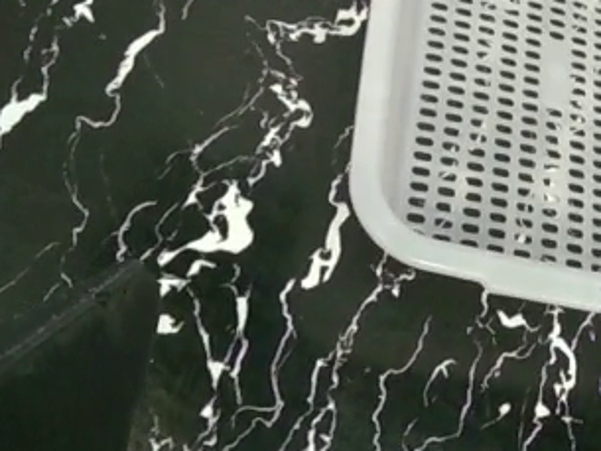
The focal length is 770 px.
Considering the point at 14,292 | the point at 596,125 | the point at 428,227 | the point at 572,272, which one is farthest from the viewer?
the point at 596,125

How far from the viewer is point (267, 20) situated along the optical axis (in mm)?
453

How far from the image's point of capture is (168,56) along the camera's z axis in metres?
0.437

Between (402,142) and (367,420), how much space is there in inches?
6.02

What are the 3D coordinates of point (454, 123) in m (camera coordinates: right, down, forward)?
(0.090, -0.060, 0.440)

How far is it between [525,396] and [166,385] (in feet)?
0.602

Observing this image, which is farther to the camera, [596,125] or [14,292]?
[596,125]

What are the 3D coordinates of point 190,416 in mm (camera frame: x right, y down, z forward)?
(-51, 90, 378)

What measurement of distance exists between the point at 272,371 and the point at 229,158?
0.381ft

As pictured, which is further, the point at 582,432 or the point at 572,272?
the point at 582,432

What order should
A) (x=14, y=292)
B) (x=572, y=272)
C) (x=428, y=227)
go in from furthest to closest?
1. (x=428, y=227)
2. (x=14, y=292)
3. (x=572, y=272)

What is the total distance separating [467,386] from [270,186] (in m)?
0.149

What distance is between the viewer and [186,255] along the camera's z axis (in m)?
0.403

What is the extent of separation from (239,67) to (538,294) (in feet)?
0.726

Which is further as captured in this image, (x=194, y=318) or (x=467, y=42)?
(x=467, y=42)

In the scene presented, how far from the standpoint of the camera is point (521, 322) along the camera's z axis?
1.358 ft

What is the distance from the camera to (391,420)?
15.31 inches

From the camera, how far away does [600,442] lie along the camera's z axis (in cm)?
39.8

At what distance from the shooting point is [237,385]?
1.265 ft

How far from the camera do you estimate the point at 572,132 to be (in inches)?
17.92

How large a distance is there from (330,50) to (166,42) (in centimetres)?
9.3

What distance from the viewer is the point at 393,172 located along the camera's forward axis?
42.6 centimetres

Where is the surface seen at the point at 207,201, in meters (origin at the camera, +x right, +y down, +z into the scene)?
(-0.048, -0.013, 0.413)
